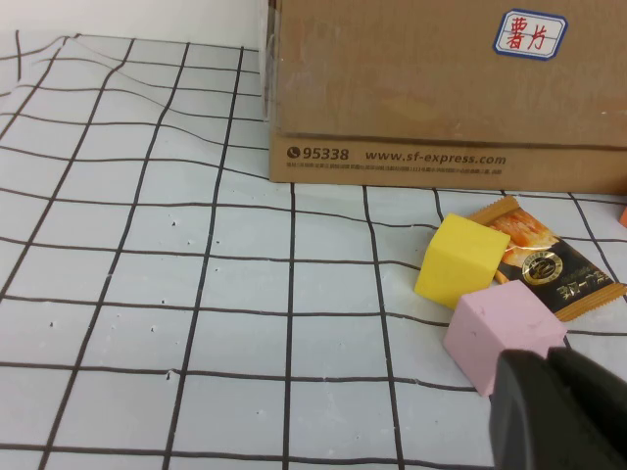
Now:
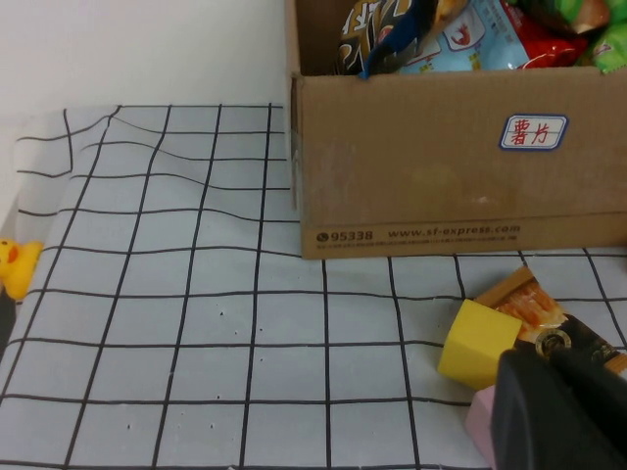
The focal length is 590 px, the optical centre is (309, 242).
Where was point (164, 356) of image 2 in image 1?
[102, 260]
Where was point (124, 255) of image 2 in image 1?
[67, 161]
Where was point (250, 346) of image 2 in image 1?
[204, 256]
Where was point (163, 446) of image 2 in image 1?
[90, 347]
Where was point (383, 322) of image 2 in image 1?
[356, 242]
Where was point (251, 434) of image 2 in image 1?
[198, 340]
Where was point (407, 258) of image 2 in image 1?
[383, 189]
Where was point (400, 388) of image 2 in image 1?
[372, 304]
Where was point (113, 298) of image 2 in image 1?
[48, 200]
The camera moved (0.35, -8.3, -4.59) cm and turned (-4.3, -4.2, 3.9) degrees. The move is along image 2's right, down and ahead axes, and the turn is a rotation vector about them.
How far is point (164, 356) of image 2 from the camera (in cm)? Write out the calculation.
Same point in image 1: (102, 260)
Lens distortion: small
With the camera's turn undone = (102, 260) rotated by (4.3, 4.2, -3.9) degrees = (150, 228)
Shift in y = 228 - 356 = -128 px
Pixels from centre = 228 - 242 = -14 px
Depth = (focal length * move down - pixels from centre * move ahead) / shift = (590 * (-8.3) - (-14) * (-4.59)) / (-128) = (-4897 - 64.26) / (-128) = -4961.26 / (-128) = 38.8 cm
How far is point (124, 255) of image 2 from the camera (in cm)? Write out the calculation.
Same point in image 1: (67, 161)
Lens distortion: small
With the camera's turn undone = (67, 161) rotated by (4.3, 4.2, -3.9) degrees = (107, 133)
Shift in y = 133 - 255 = -122 px
Pixels from centre = 133 - 242 = -109 px
Depth = (focal length * move down - pixels from centre * move ahead) / shift = (590 * (-8.3) - (-109) * (-4.59)) / (-122) = (-4897 - 500.31) / (-122) = -5397.31 / (-122) = 44.2 cm
